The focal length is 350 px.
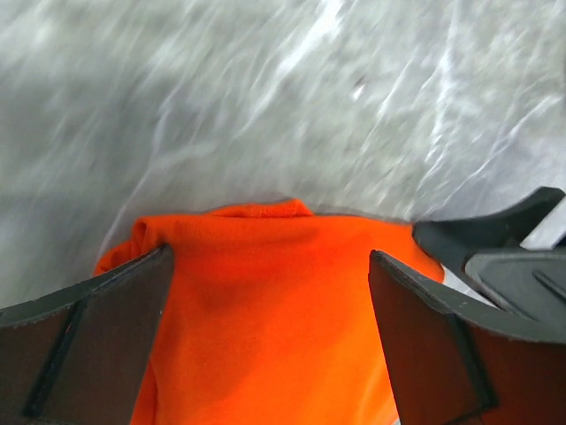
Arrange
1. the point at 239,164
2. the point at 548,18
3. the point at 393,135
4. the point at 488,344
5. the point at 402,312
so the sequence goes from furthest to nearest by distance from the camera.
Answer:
the point at 548,18 → the point at 393,135 → the point at 239,164 → the point at 402,312 → the point at 488,344

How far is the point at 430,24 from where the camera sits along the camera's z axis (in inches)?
8.59

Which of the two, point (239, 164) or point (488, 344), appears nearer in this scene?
point (488, 344)

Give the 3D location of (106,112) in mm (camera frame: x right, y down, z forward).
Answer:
(-64, -37, 126)

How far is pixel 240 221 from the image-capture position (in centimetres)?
16.3

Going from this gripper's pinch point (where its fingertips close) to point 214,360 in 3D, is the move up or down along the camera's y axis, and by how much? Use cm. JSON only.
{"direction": "down", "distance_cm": 5.4}

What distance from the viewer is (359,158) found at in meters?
0.215

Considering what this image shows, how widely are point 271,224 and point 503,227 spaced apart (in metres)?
0.195

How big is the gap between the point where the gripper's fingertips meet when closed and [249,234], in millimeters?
22

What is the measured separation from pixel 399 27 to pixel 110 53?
163 millimetres

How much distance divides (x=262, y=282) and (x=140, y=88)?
10.5cm

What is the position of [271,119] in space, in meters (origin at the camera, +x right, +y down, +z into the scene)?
(-0.005, -0.047, 0.169)

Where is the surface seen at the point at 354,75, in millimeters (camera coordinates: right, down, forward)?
(40, -77, 192)

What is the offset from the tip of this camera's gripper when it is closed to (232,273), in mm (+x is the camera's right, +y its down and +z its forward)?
(-18, 11, 19)

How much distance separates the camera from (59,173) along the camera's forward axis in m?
0.123

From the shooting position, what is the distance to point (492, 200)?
352 millimetres

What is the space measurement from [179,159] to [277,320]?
0.323 feet

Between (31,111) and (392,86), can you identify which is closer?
(31,111)

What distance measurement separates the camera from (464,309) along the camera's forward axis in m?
0.084

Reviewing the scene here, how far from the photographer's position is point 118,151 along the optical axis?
5.22 inches

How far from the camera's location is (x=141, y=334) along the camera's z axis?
0.120 m

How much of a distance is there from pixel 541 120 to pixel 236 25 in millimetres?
378

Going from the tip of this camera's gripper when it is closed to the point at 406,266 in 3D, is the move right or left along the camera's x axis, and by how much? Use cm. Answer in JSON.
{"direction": "right", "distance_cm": 5.0}

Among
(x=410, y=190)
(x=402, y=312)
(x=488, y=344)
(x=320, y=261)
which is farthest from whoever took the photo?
(x=410, y=190)

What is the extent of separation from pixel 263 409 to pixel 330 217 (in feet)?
0.375

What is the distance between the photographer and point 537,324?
0.240 ft

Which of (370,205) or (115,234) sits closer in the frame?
(115,234)
